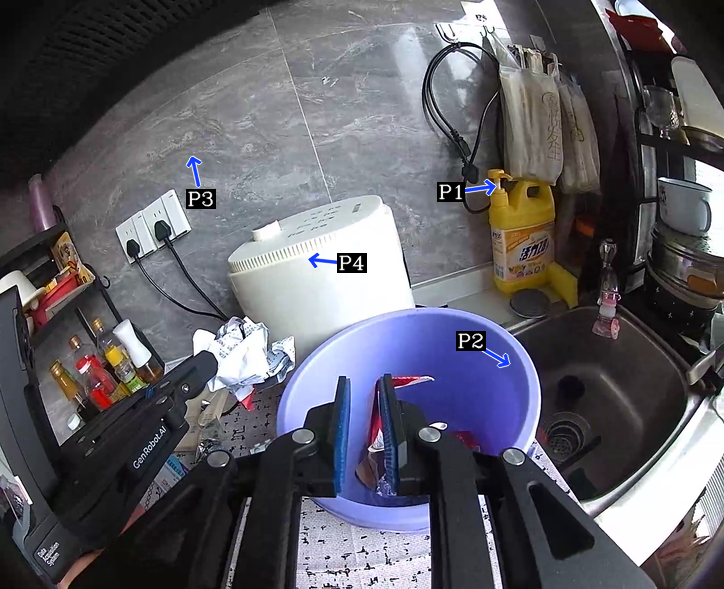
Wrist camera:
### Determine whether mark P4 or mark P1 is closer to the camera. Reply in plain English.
Mark P4 is the nearer one.

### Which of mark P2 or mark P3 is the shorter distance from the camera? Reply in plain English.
Closer: mark P2

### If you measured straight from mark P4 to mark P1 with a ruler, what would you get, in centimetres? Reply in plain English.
Looks like 39.3 cm.

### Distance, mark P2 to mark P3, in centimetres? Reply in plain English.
Roughly 53.9 cm.

